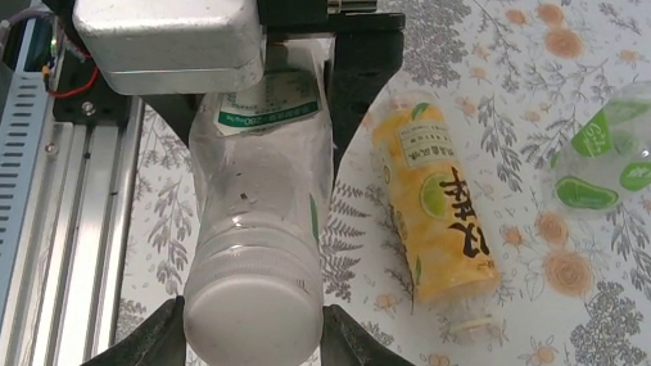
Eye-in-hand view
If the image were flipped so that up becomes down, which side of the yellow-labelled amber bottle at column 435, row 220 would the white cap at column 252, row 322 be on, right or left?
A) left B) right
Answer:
A
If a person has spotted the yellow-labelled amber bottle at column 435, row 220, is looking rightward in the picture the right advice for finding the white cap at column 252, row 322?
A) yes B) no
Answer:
B
